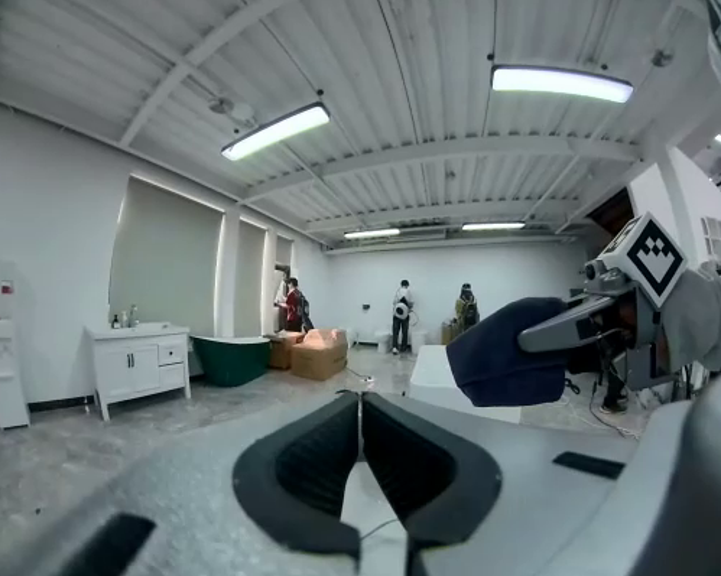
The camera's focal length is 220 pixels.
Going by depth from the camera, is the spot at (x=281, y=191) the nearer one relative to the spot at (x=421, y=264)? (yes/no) Yes
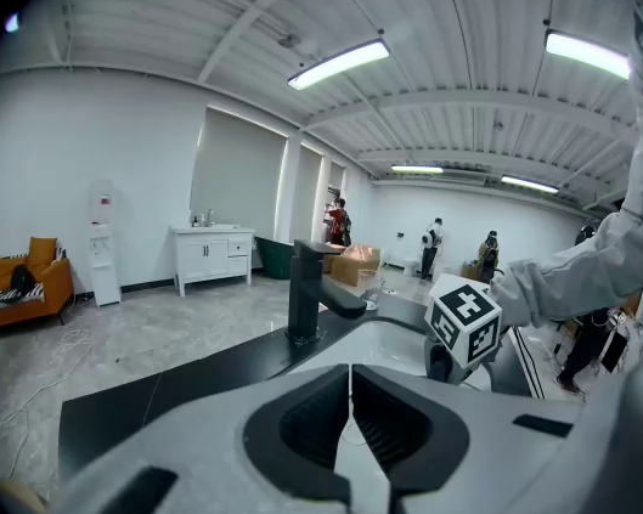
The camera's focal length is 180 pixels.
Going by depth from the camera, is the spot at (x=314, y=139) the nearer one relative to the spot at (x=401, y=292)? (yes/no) No
